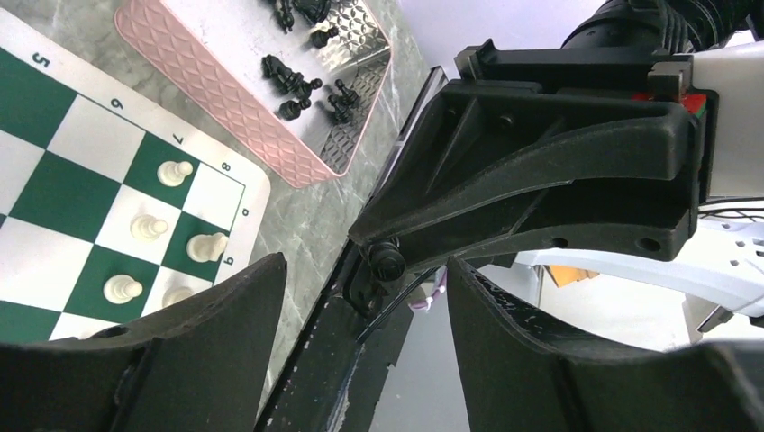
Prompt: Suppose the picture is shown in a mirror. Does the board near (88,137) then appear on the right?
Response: yes

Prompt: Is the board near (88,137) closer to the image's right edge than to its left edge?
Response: no

